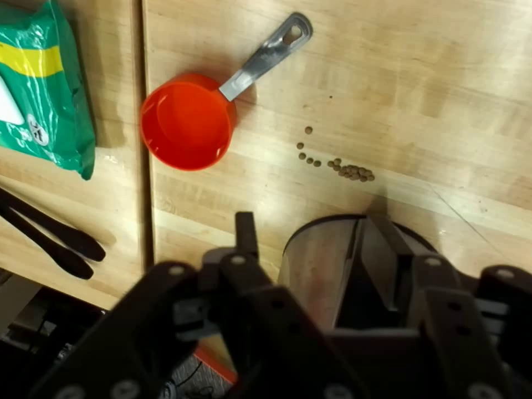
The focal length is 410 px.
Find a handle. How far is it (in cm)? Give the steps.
Position in the image: (283, 43)
Opposite edges: (227, 99), (307, 19)
Apparent size = sqrt((307 - 227)^2 + (99 - 19)^2) = 113 px
Physical size: about 7.6 cm
Distance from the camera = focal length * physical size / apparent size = 410 * 7.6 / 113 = 27.6 cm
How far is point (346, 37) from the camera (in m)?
0.273
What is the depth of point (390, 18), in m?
0.258
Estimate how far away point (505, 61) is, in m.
0.251
